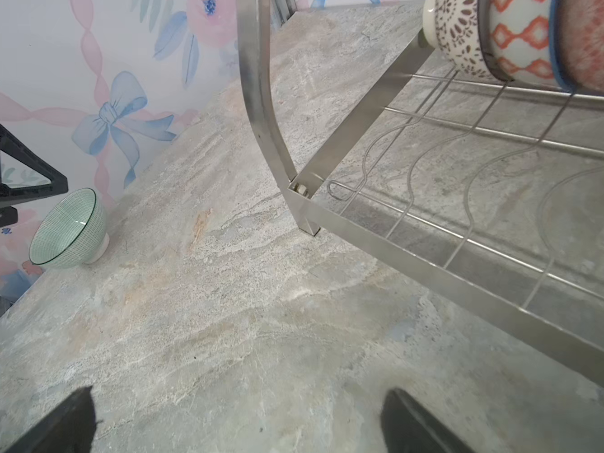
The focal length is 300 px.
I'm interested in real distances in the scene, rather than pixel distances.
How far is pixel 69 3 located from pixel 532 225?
0.57 meters

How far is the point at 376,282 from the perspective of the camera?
250mm

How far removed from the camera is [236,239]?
1.040ft

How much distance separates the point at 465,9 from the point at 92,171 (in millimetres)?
522

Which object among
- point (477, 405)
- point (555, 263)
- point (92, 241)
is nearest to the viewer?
point (477, 405)

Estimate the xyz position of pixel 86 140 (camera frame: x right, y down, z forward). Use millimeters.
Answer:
(-352, -134, 440)

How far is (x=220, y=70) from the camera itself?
0.58 meters

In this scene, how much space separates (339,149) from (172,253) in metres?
0.21

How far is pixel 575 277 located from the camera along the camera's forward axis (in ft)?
0.72

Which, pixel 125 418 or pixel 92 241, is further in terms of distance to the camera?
pixel 92 241

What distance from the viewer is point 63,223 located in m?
0.38

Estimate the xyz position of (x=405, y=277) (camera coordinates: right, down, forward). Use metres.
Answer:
(0.074, 0.037, 0.247)

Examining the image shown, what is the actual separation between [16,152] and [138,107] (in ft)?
1.03

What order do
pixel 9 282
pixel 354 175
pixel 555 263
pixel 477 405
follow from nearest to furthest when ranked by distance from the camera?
pixel 477 405, pixel 555 263, pixel 354 175, pixel 9 282

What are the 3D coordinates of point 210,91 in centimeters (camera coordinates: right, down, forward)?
(-18.2, -24.9, 57.7)

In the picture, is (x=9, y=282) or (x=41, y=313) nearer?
(x=41, y=313)

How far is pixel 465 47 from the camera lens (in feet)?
0.79

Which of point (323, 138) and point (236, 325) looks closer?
point (236, 325)

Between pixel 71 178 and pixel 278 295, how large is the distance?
0.42 metres

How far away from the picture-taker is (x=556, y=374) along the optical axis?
7.72 inches

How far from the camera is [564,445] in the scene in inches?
7.07

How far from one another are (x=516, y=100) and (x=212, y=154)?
0.33m

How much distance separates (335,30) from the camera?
484 mm
